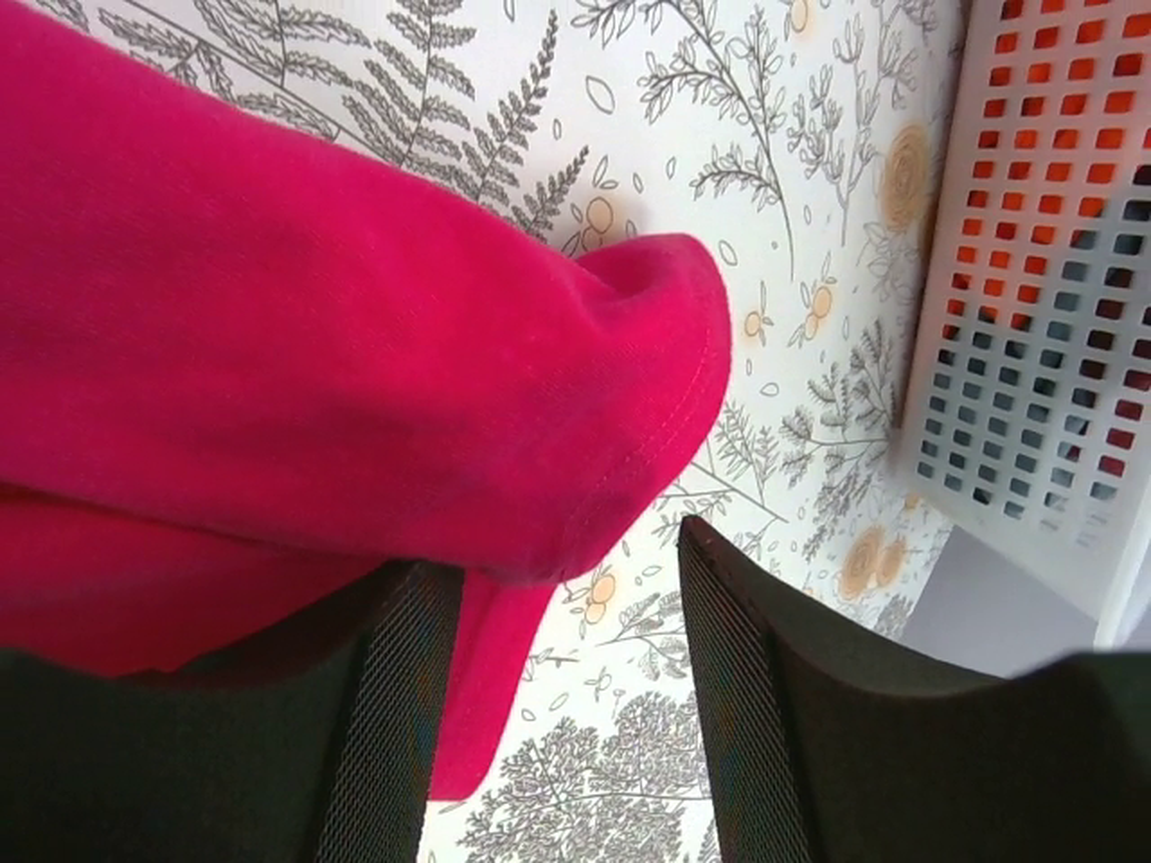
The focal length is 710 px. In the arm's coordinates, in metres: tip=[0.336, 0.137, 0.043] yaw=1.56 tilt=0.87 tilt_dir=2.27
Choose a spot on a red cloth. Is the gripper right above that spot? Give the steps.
Red cloth: at (294, 369)
Spot straight below the gripper: (569, 530)
Offset right in the image ≈ -0.051 m
Offset up in the image ≈ 0.042 m
Image right, in the arm's axes = (cos(yaw), sin(yaw)) = (cos(1.56), sin(1.56)) = (0.011, 1.000)
Image up, in the arm's axes = (-sin(yaw), cos(yaw)) = (-1.000, 0.011)
Move = offset right * image right + offset up * image up = -0.051 * (0.011, 1.000) + 0.042 * (-1.000, 0.011) = (-0.043, -0.051) m
Target = tip + move = (0.336, 0.137) + (-0.043, -0.051) = (0.293, 0.086) m
Length of the move = sqrt((-0.043)^2 + (-0.051)^2) = 0.067 m
Lined up (within 0.02 m)? 0.067 >= 0.02, so no
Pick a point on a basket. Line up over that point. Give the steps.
Basket: at (1026, 439)
Spot straight below the gripper: (569, 530)
Offset right in the image ≈ 0.206 m
Offset up in the image ≈ -0.023 m (measured parallel to the ground, though from here the point appears above the landing spot)
Image right, in the arm's axes = (cos(yaw), sin(yaw)) = (cos(1.56), sin(1.56)) = (0.011, 1.000)
Image up, in the arm's axes = (-sin(yaw), cos(yaw)) = (-1.000, 0.011)
Move = offset right * image right + offset up * image up = 0.206 * (0.011, 1.000) + (-0.023) * (-1.000, 0.011) = (0.025, 0.206) m
Target = tip + move = (0.336, 0.137) + (0.025, 0.206) = (0.361, 0.343) m
Length of the move = sqrt(0.025^2 + 0.206^2) = 0.208 m
Lined up before the move (within 0.02 m)? 0.208 >= 0.02, so no
